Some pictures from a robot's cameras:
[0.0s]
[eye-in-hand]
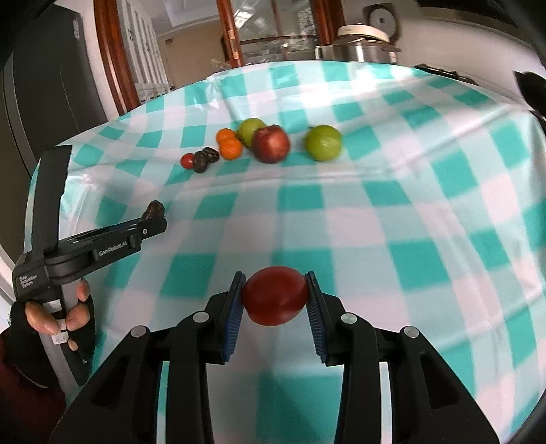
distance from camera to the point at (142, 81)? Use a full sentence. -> In this image, the depth of the point at (142, 81) is roughly 125.6 cm.
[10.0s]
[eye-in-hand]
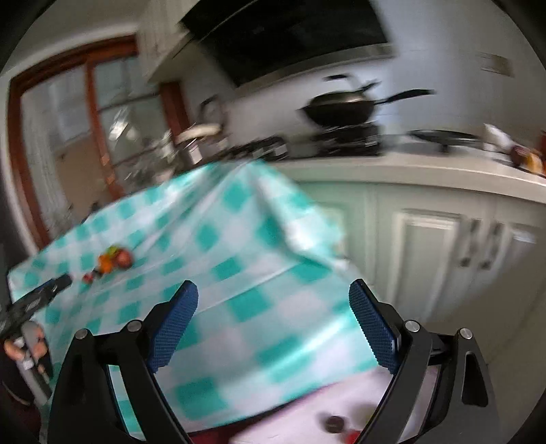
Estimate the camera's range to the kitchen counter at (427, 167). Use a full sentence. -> The estimated depth of the kitchen counter at (427, 167) from the camera is 30.2 cm.
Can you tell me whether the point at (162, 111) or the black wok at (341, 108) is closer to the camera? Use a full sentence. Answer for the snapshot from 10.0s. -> Depth-wise, of the point at (162, 111) and the black wok at (341, 108), the nearer is the black wok at (341, 108).
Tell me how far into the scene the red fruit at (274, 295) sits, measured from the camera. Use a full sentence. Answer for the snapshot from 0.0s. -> As far as I can tell, the red fruit at (274, 295) is 10.0 cm from the camera.
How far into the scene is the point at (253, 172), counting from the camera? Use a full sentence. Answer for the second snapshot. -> The camera is separated from the point at (253, 172) by 41.2 cm.
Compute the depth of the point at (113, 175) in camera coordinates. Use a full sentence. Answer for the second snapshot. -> The point at (113, 175) appears at a camera distance of 121.7 cm.
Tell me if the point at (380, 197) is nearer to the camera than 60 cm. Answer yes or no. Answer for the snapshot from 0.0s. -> Yes
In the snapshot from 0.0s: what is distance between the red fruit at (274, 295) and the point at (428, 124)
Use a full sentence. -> distance from the red fruit at (274, 295) to the point at (428, 124) is roughly 30.7 cm
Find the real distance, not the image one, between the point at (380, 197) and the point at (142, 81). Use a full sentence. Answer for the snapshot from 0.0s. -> Measured point to point, the point at (380, 197) and the point at (142, 81) are 208.5 cm apart.
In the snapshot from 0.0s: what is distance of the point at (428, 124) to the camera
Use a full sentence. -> The point at (428, 124) has a depth from the camera of 21.4 cm.
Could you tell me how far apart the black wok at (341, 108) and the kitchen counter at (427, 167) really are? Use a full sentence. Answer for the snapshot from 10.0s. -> As the crow flies, the black wok at (341, 108) to the kitchen counter at (427, 167) is 36.8 cm.
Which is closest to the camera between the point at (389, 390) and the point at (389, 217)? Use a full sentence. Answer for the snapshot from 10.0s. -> For the point at (389, 390) versus the point at (389, 217), closer to the camera is the point at (389, 390).
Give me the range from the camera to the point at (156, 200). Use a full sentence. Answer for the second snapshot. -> The camera is separated from the point at (156, 200) by 61.0 cm.
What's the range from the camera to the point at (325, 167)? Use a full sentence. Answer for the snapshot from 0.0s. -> As far as I can tell, the point at (325, 167) is 30.7 cm from the camera.
